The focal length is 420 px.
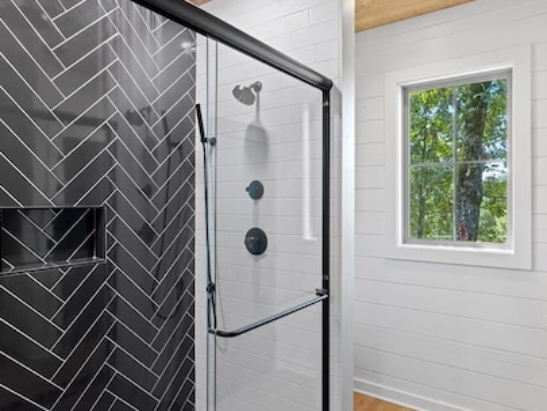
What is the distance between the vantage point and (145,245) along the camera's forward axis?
216cm

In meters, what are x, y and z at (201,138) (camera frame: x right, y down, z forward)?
(-0.31, -0.29, 1.83)

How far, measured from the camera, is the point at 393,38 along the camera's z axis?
2.71 m

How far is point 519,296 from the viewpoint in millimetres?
2309

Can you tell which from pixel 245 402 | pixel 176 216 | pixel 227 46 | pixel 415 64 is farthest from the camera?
pixel 415 64

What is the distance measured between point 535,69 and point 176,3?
1990mm

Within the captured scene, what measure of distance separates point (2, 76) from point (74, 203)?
579mm

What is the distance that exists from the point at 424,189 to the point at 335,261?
1.03 metres

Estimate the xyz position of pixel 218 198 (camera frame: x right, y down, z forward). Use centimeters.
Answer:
(-22, -3, 168)

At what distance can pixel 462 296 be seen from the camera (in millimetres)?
2482

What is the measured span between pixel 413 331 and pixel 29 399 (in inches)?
83.5

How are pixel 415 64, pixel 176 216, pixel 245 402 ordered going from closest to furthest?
pixel 245 402, pixel 176 216, pixel 415 64

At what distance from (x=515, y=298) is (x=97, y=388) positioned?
2235 mm

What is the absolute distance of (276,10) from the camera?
2.13 m

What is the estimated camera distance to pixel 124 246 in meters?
2.08

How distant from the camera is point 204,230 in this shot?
1.80m

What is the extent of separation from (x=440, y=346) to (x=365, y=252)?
736mm

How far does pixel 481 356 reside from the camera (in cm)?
243

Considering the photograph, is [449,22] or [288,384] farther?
[449,22]

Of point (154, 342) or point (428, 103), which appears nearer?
point (154, 342)

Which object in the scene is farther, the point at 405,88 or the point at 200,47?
the point at 405,88

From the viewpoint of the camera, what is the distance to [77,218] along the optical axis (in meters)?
1.91

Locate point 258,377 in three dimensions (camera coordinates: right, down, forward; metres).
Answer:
(-0.07, 0.76, 1.85)
